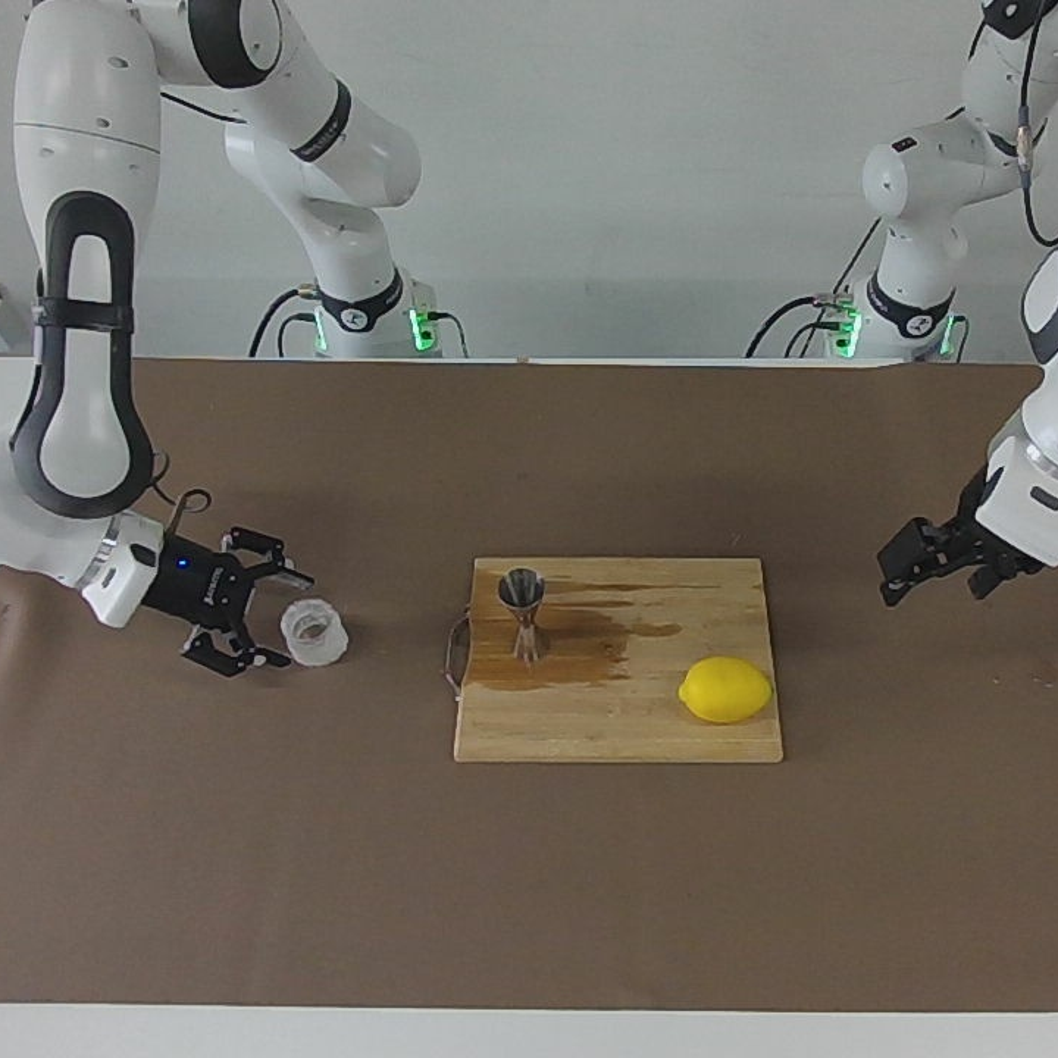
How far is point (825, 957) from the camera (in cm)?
80.6
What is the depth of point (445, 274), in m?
1.899
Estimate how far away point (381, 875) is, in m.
0.844
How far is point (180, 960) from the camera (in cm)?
79.8
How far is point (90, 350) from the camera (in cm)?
71.5
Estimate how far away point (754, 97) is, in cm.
159.6
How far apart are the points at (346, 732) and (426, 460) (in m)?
0.369
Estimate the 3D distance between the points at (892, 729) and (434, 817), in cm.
47.3
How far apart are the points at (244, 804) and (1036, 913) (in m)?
0.756
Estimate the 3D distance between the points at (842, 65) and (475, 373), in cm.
88.0
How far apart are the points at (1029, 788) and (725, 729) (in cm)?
30.7
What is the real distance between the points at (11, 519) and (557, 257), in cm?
128.7
